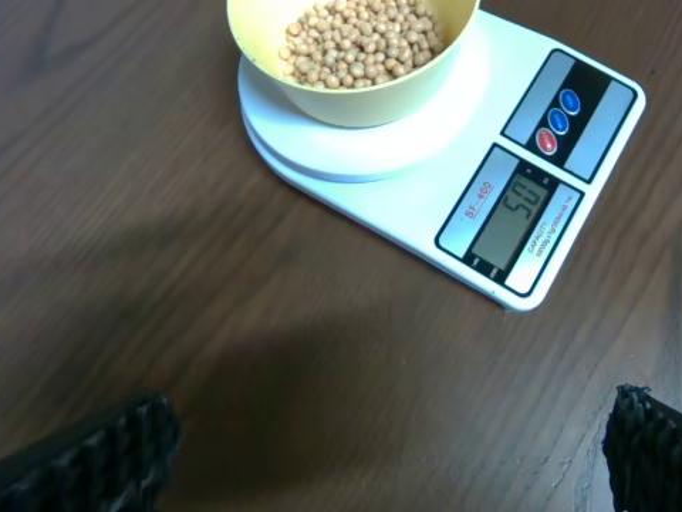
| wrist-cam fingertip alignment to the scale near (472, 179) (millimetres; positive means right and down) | 42, -1 |
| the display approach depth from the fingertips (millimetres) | 161 |
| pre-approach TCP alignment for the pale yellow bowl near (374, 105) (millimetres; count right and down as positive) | -9, -41 |
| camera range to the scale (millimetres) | 247 |
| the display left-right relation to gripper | right |
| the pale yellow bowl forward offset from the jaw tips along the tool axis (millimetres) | 152 |
